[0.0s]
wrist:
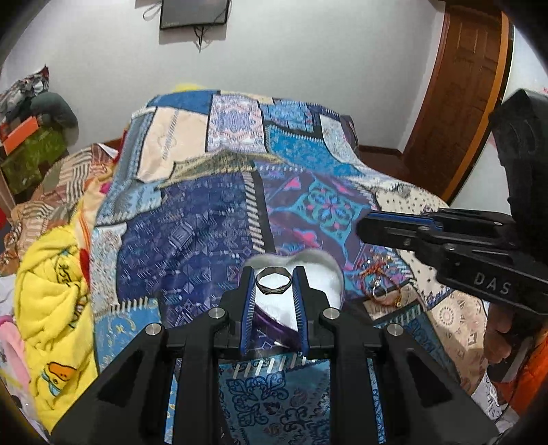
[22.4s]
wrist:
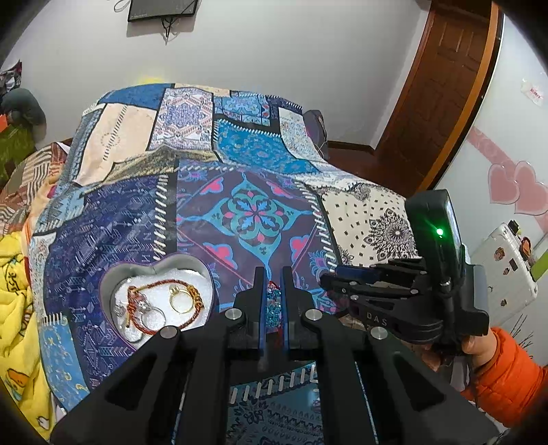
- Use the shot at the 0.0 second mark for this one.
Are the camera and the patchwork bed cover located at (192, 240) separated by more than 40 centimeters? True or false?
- false
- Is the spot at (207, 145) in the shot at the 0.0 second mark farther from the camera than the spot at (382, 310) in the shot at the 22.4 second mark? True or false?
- true
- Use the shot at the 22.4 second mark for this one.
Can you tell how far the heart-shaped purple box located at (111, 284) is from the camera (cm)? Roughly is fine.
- ~13 centimeters
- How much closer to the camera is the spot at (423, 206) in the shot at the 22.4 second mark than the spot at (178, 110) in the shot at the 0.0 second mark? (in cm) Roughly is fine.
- 42 centimeters
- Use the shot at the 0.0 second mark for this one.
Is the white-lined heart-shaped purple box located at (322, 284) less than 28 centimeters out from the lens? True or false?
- true
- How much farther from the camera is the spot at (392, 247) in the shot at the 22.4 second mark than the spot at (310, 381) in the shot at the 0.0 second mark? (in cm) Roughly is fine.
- 13 centimeters
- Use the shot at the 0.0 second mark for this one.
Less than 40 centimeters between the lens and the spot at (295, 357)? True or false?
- true
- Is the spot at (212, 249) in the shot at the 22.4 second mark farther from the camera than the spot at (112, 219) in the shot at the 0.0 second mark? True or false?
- false
